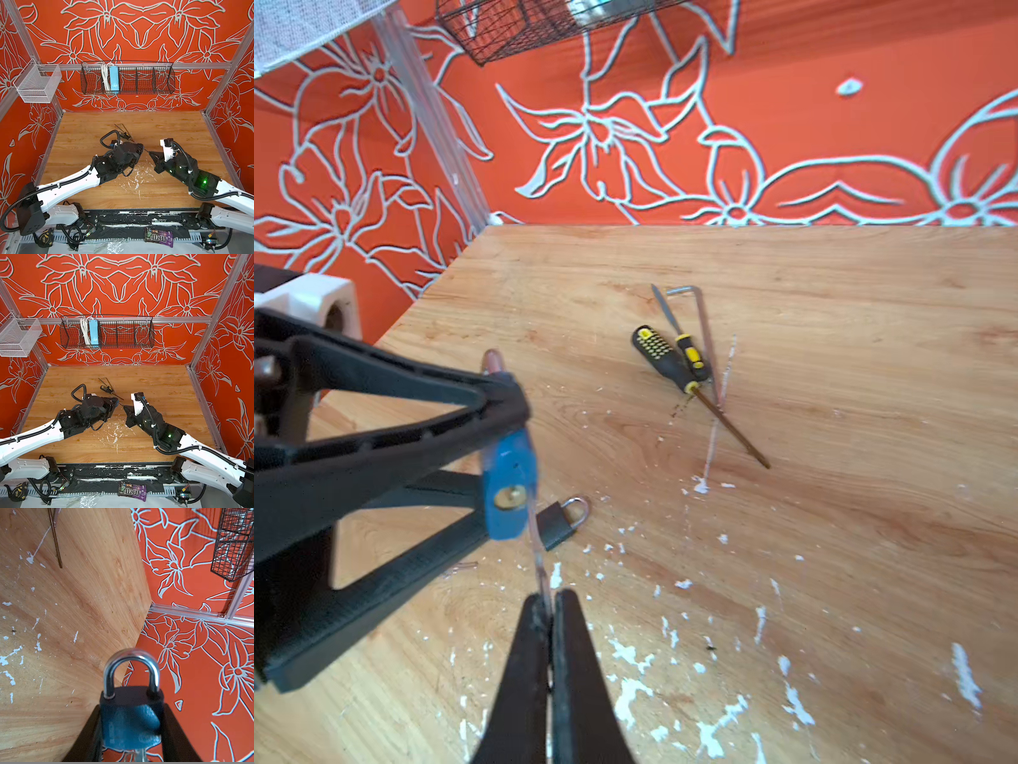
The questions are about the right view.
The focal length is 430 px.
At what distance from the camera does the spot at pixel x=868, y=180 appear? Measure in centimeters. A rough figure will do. 55
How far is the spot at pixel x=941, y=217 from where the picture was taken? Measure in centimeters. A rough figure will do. 55
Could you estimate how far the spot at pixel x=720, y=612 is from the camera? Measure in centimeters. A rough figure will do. 32
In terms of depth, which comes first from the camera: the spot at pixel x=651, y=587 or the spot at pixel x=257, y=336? spot at pixel x=257, y=336
